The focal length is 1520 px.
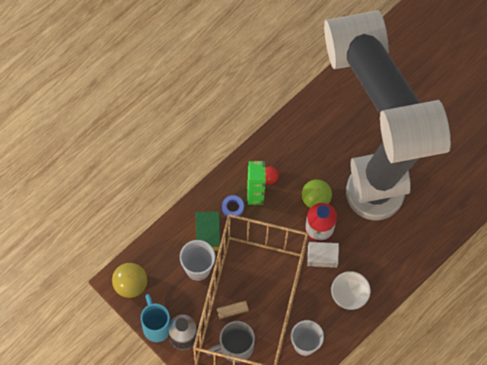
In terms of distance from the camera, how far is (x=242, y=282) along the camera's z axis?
3.65 meters

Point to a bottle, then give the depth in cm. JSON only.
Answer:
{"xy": [320, 222], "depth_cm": 358.1}

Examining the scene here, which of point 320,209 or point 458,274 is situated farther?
point 458,274

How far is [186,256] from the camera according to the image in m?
3.62

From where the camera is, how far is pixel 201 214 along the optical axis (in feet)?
12.02

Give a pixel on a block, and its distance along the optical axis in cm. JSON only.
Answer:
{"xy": [232, 309], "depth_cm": 361.9}

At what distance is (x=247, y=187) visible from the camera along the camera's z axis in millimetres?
3704

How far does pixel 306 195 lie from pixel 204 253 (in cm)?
28.4

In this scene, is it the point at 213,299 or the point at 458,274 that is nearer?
the point at 213,299

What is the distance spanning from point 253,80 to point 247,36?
0.15 m

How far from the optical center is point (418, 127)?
302.8cm

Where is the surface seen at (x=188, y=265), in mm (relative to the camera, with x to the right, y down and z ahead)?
(-133, 200, 3660)

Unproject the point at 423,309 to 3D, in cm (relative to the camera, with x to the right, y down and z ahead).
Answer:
(52.9, 37.3, 448.2)

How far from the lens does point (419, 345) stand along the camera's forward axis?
444.8 cm

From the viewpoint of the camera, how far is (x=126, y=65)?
4708 millimetres

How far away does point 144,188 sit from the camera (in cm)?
458.4

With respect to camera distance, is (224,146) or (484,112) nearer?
(484,112)

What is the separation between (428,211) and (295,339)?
1.510 ft

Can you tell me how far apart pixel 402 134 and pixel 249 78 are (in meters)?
1.72
